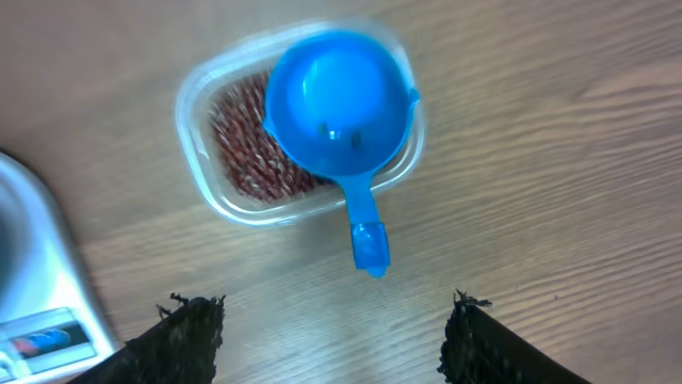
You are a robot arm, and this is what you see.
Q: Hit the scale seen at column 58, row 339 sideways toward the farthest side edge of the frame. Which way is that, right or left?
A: right
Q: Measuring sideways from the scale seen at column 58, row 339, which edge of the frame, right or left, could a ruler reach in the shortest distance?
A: left
